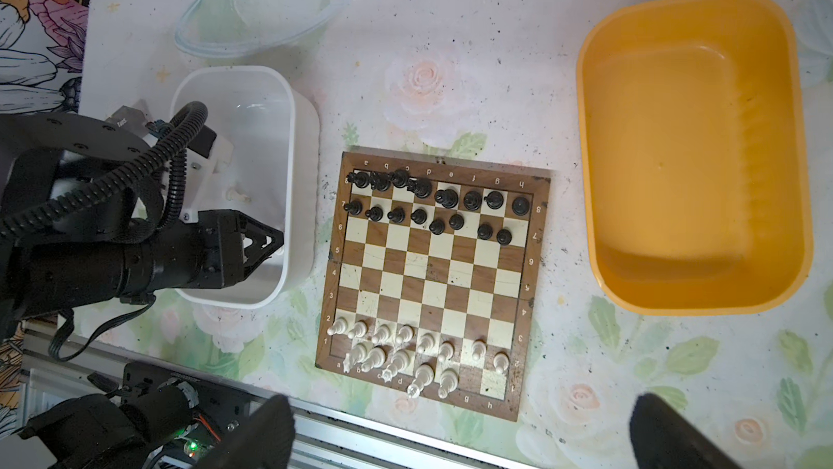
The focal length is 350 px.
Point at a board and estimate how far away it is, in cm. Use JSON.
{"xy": [453, 284], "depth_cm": 37.7}
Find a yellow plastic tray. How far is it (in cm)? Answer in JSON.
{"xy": [687, 81], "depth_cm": 34.1}
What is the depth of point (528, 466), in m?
0.374
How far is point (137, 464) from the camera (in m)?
0.371
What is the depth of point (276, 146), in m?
0.440
